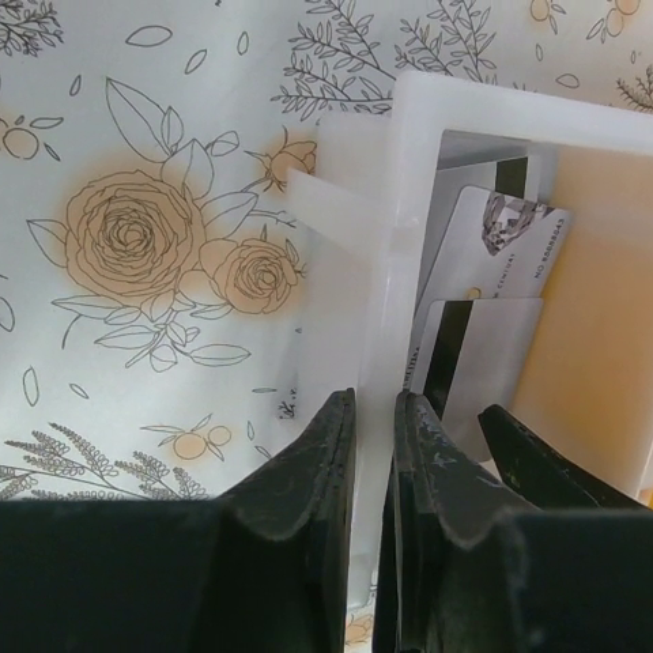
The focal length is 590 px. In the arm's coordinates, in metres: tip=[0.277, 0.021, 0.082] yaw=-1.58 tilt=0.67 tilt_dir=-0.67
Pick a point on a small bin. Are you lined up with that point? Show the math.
Small bin: at (569, 114)
Where the gripper would land if lowered straight down: (290, 320)
Offset right in the picture ≈ 0.041 m
Offset up in the picture ≈ 0.070 m
Picture right, in the arm's axes = (cos(yaw), sin(yaw)) = (cos(-1.58), sin(-1.58)) = (-0.009, -1.000)
Picture up, in the arm's axes = (-sin(yaw), cos(yaw)) = (1.000, -0.009)
Move = offset right × picture right + offset up × picture up = 0.041 × (-0.009, -1.000) + 0.070 × (1.000, -0.009) = (0.070, -0.042) m
New position = tip + move = (0.277, 0.021) + (0.070, -0.042) = (0.347, -0.021) m
Length of the move = √(0.070² + (-0.042)²) = 0.082 m
Lined up (within 0.02 m)? 0.082 ≥ 0.02, so no
